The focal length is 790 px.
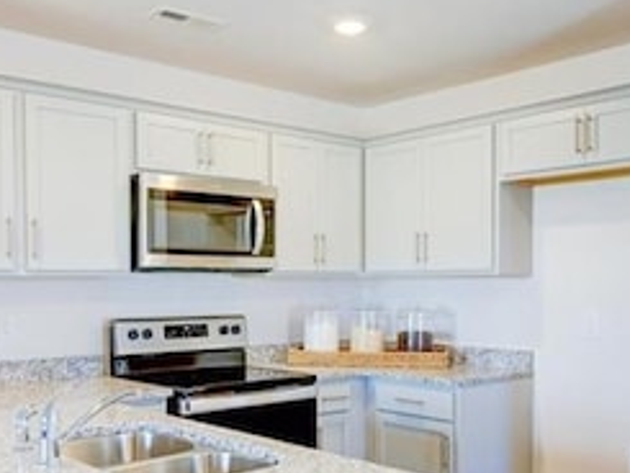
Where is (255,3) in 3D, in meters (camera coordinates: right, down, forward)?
(-0.22, -0.86, 3.02)

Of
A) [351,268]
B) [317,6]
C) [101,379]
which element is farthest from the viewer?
[351,268]

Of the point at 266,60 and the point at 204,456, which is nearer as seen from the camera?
the point at 204,456

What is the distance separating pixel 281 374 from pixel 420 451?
2.46 ft

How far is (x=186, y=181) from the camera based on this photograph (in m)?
3.65

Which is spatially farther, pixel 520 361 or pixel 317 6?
pixel 520 361

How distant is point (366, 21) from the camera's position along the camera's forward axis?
10.5 ft

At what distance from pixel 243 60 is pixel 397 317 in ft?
5.78

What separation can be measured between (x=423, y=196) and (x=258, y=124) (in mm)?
951

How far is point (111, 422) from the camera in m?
2.34

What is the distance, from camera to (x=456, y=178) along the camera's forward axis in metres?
4.08

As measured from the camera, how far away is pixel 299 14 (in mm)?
3125

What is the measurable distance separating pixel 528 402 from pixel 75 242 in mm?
2363

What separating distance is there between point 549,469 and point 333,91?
2285 millimetres

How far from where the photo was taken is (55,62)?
346cm

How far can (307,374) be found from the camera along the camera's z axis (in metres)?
3.74

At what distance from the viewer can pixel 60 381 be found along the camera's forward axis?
350 centimetres

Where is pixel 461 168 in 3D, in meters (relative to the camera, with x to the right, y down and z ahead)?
(0.74, -0.34, 4.05)

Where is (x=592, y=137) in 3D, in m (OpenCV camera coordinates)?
(1.23, -0.43, 3.53)

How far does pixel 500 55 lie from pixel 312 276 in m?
1.64

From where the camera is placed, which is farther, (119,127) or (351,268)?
(351,268)

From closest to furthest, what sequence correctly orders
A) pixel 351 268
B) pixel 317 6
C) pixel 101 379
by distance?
pixel 317 6
pixel 101 379
pixel 351 268

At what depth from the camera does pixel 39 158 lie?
3.29 metres
